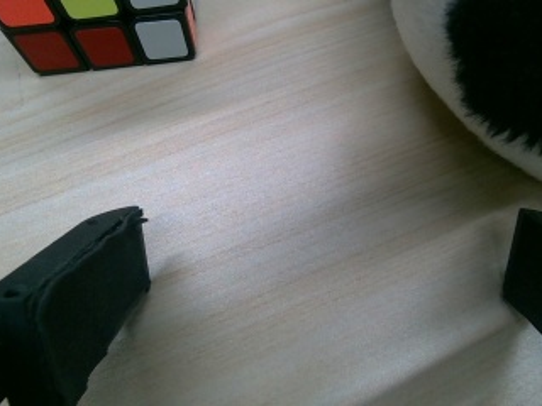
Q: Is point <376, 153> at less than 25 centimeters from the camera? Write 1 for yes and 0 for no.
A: 1
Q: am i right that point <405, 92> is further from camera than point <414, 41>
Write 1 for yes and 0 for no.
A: 1
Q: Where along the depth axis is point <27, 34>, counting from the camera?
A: 11.9 centimeters
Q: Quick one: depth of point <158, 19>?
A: 11.8 centimeters
